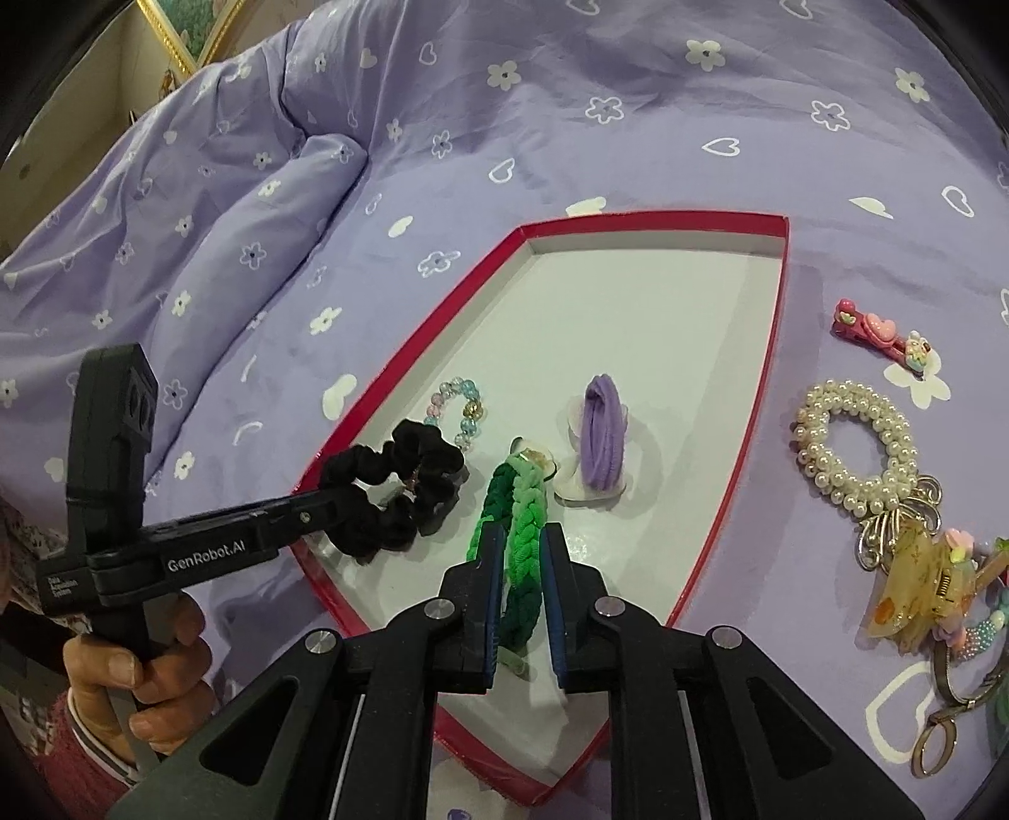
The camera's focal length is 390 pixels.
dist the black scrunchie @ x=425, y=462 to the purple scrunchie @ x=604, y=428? 8.3 centimetres.
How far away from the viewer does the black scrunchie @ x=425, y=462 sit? 17.6 centimetres.
